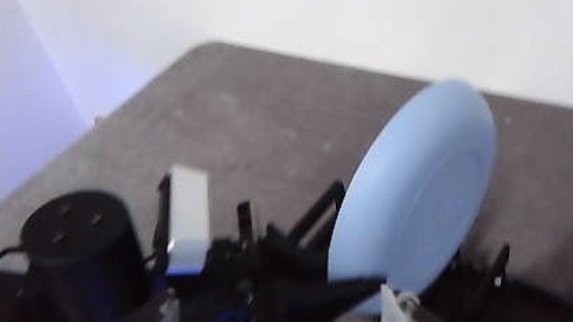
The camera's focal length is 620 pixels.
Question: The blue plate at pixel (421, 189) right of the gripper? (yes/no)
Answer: Yes

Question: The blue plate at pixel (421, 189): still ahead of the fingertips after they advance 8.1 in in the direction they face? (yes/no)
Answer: Yes

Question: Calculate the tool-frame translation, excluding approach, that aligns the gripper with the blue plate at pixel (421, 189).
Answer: Right 3.5 in; down 3.4 in

